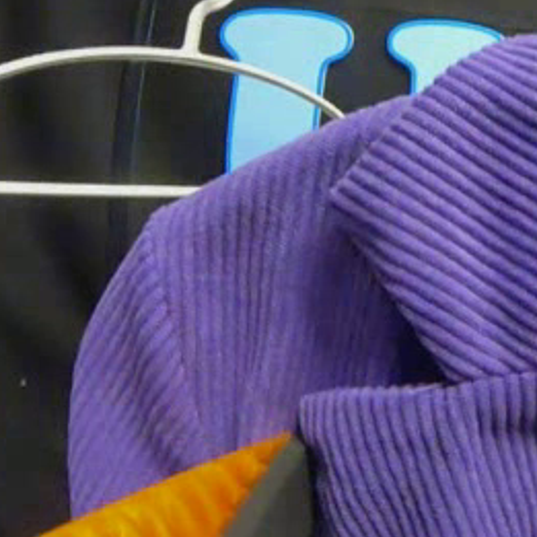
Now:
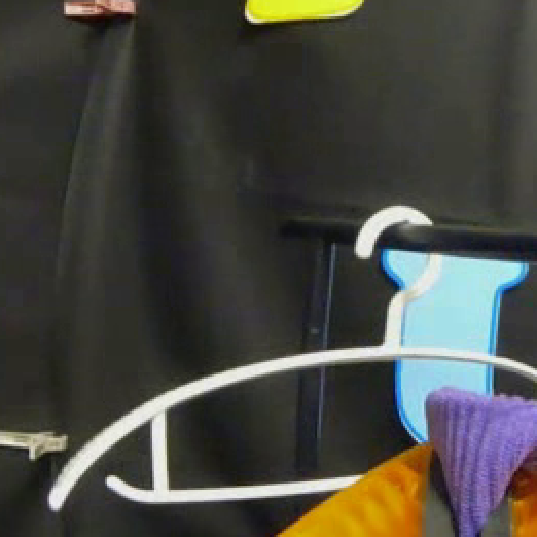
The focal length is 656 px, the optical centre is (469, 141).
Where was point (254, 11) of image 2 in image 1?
out of view
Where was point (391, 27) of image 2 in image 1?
out of view
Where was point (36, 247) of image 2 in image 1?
out of view
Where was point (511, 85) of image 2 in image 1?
out of view
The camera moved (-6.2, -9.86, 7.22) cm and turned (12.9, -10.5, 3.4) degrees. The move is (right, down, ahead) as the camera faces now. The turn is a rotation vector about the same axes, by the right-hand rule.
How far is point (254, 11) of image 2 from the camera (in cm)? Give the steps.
Match in image 1: out of view, so can't triangulate
Depth by eye ≈ 83.7 cm
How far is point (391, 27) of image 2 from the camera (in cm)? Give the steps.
Match in image 1: out of view, so can't triangulate
Depth by eye ≈ 75.8 cm
